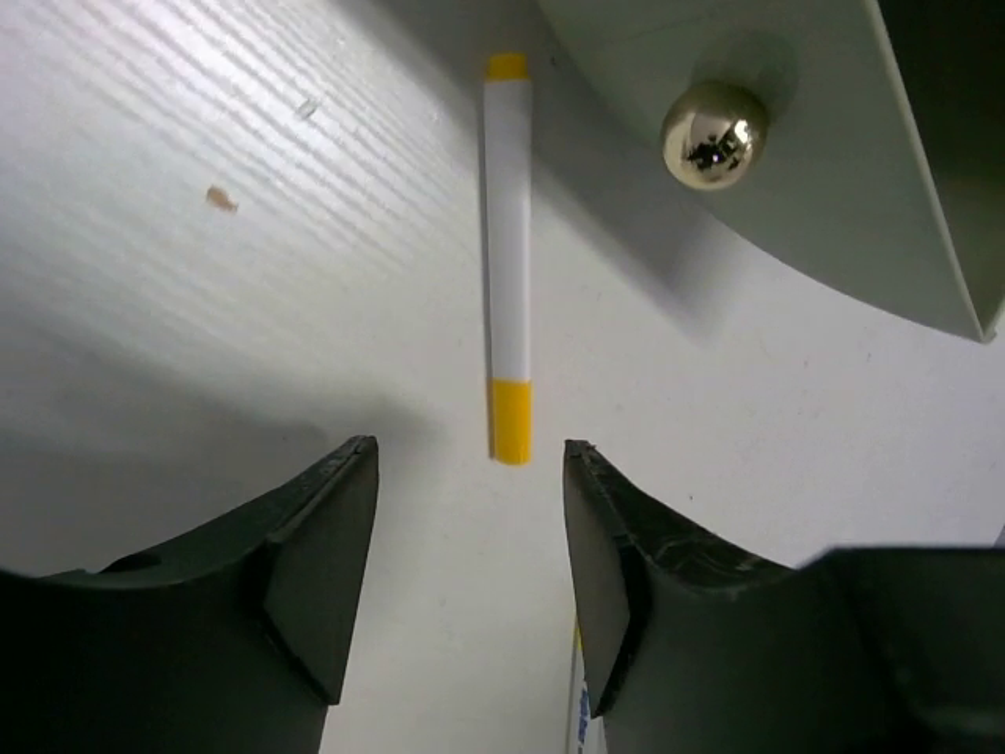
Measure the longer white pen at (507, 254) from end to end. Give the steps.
True size ~ 12.1 cm
Edge pixels: (507, 54), (507, 462)
Size in pixels = 462 - 54 = 408 px
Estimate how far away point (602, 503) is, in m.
0.101
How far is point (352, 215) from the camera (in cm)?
15.7
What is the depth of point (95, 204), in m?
0.126
